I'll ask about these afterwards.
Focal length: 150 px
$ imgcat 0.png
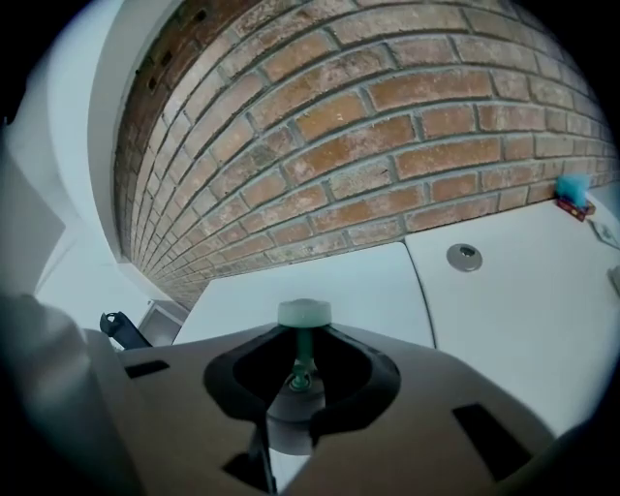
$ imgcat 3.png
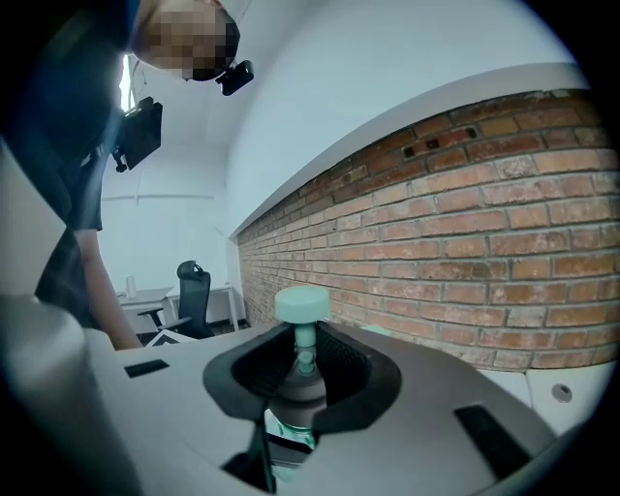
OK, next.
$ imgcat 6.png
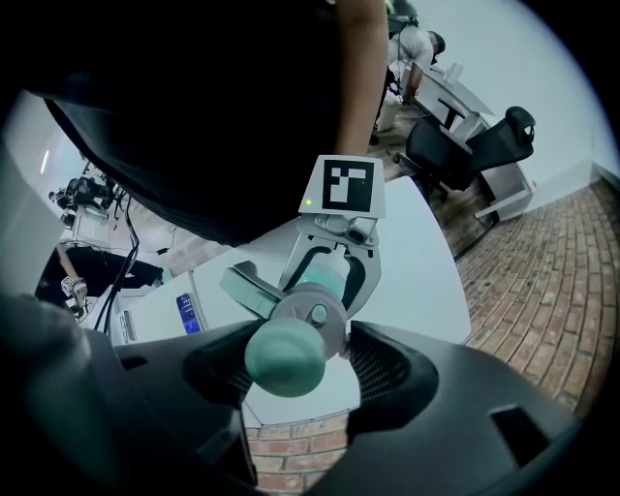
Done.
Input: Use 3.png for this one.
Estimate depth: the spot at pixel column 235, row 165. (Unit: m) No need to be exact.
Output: 1.56 meters
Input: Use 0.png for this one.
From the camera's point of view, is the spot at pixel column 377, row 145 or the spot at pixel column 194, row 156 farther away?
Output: The spot at pixel column 194, row 156
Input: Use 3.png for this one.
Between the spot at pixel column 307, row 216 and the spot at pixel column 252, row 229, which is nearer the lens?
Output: The spot at pixel column 307, row 216
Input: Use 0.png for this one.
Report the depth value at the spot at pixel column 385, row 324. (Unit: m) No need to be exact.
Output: 0.20 meters
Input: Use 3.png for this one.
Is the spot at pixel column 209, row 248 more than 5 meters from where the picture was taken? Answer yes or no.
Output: No
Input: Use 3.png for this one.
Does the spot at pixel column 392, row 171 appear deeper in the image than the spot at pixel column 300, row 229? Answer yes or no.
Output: No
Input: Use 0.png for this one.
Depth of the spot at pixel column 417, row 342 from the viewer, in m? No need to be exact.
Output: 0.15 meters
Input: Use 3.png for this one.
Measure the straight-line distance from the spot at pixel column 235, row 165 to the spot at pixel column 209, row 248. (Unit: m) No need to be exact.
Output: 1.31 meters
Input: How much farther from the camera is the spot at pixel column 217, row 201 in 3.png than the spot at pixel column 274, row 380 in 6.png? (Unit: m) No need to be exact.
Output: 2.09 meters
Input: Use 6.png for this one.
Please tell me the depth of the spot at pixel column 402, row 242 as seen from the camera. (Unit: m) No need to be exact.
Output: 0.38 meters
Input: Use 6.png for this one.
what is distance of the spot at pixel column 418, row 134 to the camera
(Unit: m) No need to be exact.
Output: 0.79 meters
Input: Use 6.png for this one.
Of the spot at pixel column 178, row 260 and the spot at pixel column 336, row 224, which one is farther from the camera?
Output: The spot at pixel column 178, row 260
